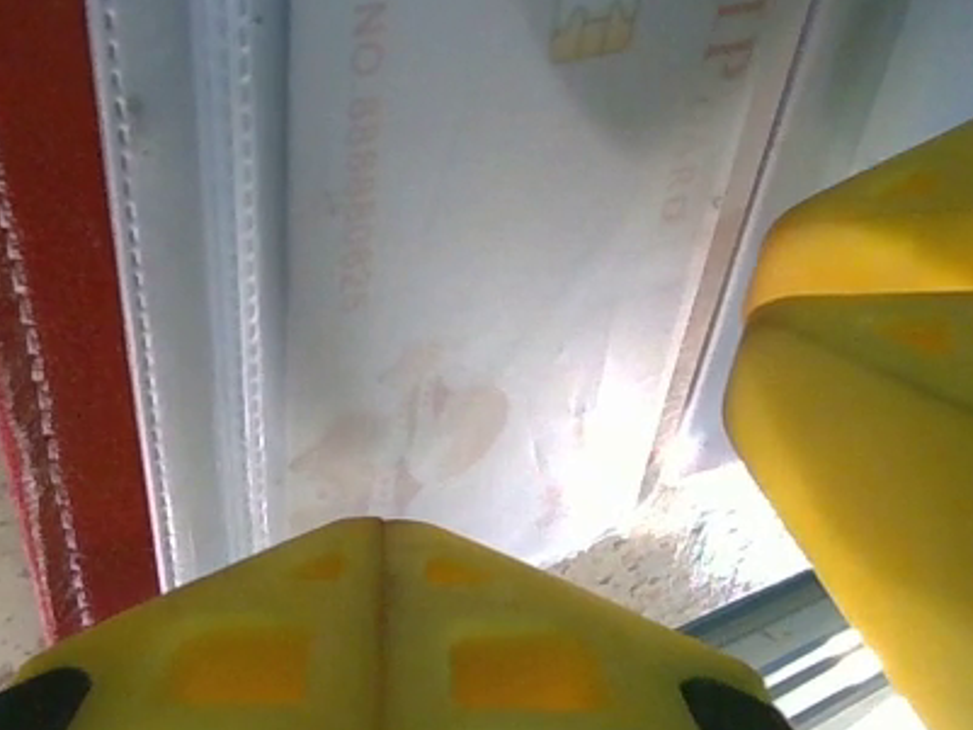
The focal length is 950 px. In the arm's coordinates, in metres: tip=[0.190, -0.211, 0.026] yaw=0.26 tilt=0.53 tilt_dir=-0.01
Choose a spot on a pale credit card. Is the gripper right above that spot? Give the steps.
Pale credit card: at (539, 44)
Spot straight below the gripper: (338, 507)
Gap right in the image ≈ 0.020 m
Gap up in the image ≈ 0.048 m
Image right, in the arm's axes = (cos(yaw), sin(yaw)) = (cos(0.26), sin(0.26)) = (0.966, 0.257)
Image up, in the arm's axes = (-sin(yaw), cos(yaw)) = (-0.257, 0.966)
Move = gap right · image right + gap up · image up = 0.020 · (0.966, 0.257) + 0.048 · (-0.257, 0.966) = (0.007, 0.052) m
New position = tip + move = (0.190, -0.211) + (0.007, 0.052) = (0.197, -0.159) m
Distance to move = √(0.007² + 0.052²) = 0.052 m
Lined up (within 0.02 m)? 0.052 ≥ 0.02, so no
